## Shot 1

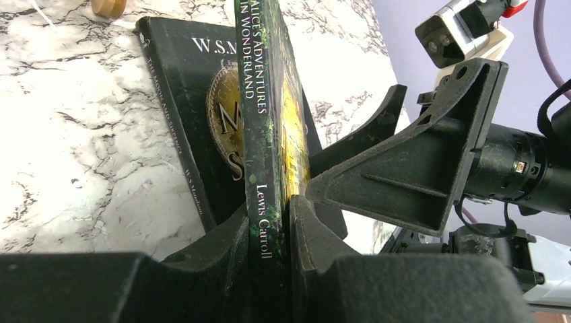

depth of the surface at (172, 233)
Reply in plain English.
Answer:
From the lens, the surface at (172, 233) is about 18.8 centimeters away.
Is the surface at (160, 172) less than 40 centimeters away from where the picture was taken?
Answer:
Yes
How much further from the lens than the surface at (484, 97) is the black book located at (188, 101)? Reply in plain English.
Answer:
The black book located at (188, 101) is farther from the camera than the surface at (484, 97) by 4.2 centimeters.
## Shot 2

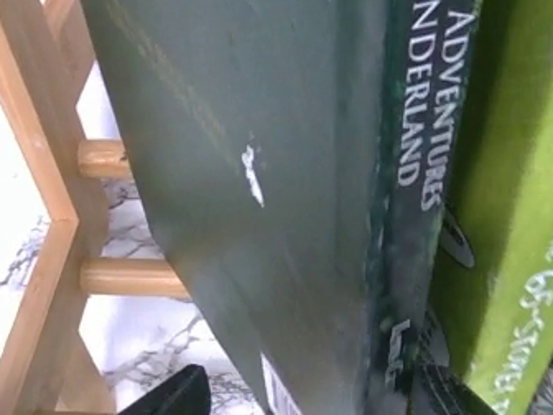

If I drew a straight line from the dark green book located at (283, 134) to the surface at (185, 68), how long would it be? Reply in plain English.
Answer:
The 3D distance between the dark green book located at (283, 134) and the surface at (185, 68) comes to 4.3 centimeters.
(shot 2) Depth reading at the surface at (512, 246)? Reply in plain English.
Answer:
The depth of the surface at (512, 246) is 11.4 centimeters.
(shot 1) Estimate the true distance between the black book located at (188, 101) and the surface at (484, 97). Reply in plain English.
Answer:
A string stretched from the black book located at (188, 101) to the surface at (484, 97) would measure 17.7 centimeters.
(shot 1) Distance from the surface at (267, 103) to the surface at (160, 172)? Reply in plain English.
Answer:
The segment joining the surface at (160, 172) and the surface at (267, 103) has a length of 10.9 centimeters.
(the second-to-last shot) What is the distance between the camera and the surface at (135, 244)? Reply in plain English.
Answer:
The surface at (135, 244) is at a depth of 17.0 centimeters.
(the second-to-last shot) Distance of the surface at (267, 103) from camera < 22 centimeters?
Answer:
Yes
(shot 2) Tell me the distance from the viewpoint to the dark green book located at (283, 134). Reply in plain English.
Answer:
The depth at the dark green book located at (283, 134) is 11.8 centimeters.
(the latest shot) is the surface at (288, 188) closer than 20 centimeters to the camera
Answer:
Yes
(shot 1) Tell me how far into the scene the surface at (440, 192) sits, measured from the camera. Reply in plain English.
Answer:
The camera is separated from the surface at (440, 192) by 16.6 centimeters.
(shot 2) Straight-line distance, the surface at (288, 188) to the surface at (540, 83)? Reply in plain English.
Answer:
The surface at (288, 188) and the surface at (540, 83) sit about 4.6 centimeters from each other.
